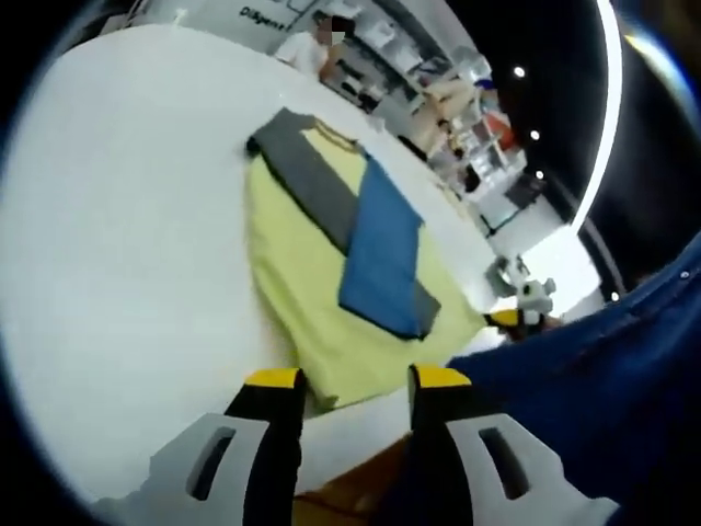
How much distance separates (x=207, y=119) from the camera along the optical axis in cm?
18.1

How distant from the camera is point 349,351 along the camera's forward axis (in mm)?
154

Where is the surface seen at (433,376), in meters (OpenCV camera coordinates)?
(0.033, 0.049, 0.088)

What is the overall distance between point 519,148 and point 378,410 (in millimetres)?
5520

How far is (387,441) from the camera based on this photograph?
0.127 metres

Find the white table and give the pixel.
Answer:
[121, 220]

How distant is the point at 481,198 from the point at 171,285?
5427mm

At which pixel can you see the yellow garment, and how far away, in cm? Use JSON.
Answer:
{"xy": [295, 285], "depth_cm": 15.3}

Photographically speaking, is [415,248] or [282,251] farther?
[415,248]

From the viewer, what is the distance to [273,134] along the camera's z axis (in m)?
0.230

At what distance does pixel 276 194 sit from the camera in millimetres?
189

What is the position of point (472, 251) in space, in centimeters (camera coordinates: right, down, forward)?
(43.0, -4.2, 78.1)

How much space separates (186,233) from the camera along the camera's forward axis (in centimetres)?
11.5

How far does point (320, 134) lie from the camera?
36.5 cm

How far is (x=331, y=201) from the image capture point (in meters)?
0.249

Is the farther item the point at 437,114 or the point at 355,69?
the point at 355,69

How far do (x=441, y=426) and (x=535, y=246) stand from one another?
5674 mm

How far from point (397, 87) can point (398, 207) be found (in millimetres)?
3006

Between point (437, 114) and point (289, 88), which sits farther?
point (437, 114)
